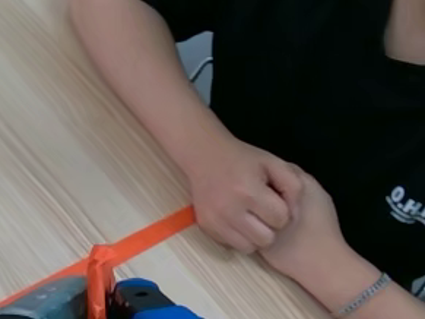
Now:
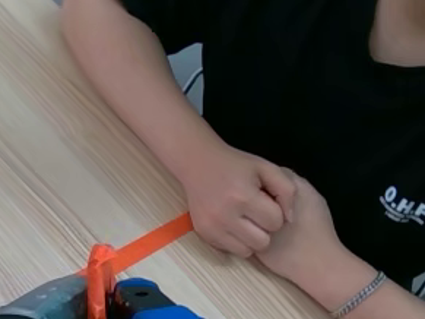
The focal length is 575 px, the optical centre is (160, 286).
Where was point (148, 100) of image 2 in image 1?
[155, 88]
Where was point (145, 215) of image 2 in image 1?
[148, 206]
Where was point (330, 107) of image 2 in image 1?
[341, 103]
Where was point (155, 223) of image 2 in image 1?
[158, 214]
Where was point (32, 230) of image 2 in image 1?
[33, 217]
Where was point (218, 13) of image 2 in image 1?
[230, 2]
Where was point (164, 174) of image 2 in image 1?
[168, 165]
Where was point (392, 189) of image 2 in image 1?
[399, 189]
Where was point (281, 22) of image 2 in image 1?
[294, 14]
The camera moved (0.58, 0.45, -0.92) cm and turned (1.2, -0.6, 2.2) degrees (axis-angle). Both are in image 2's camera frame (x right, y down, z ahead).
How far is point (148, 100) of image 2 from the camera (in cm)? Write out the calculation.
Match in image 1: (155, 88)
Lens distortion: small
Corrected for the turn = (155, 88) rotated by (-1.2, 0.6, -2.2) degrees = (154, 102)
Parallax in x = 154 − 148 = 6 px, too small to triangulate
Depth by eye ≈ 58.6 cm
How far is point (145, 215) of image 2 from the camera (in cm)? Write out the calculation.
Match in image 1: (148, 206)
Lens distortion: small
Corrected for the turn = (148, 206) rotated by (-1.2, 0.6, -2.2) degrees = (151, 219)
Parallax in x = 151 − 145 = 6 px, too small to triangulate
Depth by eye ≈ 56.0 cm
